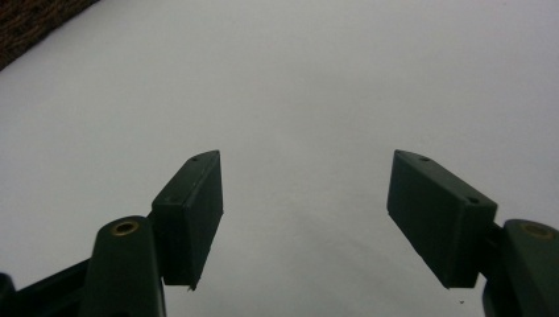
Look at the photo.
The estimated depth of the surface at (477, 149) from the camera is 0.17 meters.
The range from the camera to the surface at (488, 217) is 0.07 meters.
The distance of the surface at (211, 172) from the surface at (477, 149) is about 0.16 meters.
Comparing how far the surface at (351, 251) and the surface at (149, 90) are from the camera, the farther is the surface at (149, 90).
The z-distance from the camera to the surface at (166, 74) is 0.23 meters.
